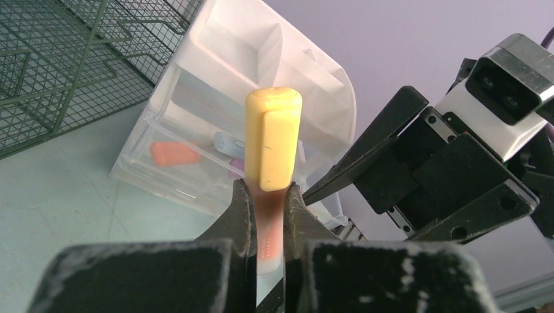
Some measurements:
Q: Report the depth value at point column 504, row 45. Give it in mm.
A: 161 millimeters
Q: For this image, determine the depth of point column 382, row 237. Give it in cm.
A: 68.4 centimeters
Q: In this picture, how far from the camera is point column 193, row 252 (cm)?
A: 3.3 centimeters
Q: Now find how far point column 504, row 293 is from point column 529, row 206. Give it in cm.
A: 58.7 centimeters
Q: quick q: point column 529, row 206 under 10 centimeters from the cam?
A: no
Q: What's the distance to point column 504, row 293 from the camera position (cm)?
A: 58.0 centimeters
